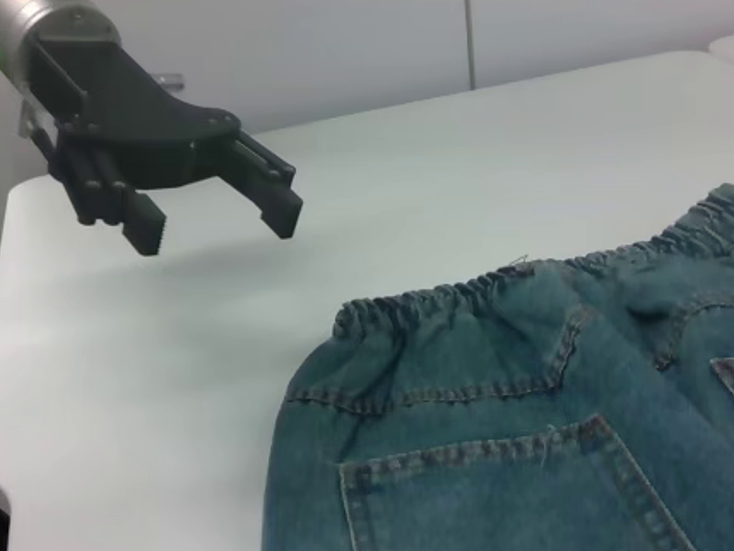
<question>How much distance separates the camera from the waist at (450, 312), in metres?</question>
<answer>It's roughly 0.540 m from the lens.</answer>
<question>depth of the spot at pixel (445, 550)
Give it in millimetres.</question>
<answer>Looks like 404 mm.</answer>
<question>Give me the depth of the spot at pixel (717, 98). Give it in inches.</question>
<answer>It's 31.1 in away.</answer>
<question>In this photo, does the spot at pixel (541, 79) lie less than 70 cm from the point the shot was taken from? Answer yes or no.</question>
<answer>no</answer>
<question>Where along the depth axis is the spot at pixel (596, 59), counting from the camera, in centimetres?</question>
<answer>Roughly 89.9 cm.</answer>
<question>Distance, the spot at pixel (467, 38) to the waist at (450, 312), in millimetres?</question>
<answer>~391 mm</answer>
